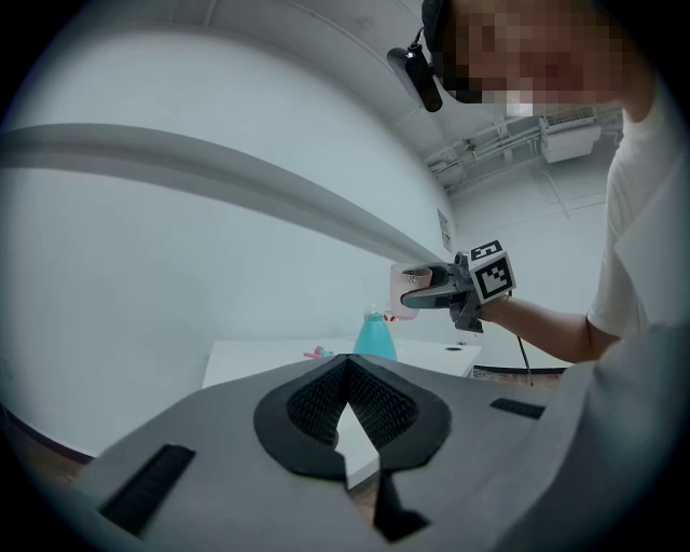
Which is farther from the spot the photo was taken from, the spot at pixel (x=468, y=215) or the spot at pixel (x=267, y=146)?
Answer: I'd go with the spot at pixel (x=468, y=215).
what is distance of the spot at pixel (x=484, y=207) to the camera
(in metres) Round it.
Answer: The camera is 2.1 m from the spot at pixel (x=484, y=207).
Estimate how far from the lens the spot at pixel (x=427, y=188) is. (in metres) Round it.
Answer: It's about 1.8 m away.
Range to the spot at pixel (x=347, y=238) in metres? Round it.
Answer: About 1.0 m from the camera.
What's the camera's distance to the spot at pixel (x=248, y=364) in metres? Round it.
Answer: That's 0.3 m.
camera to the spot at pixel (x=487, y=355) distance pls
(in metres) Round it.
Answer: It's roughly 1.8 m from the lens.
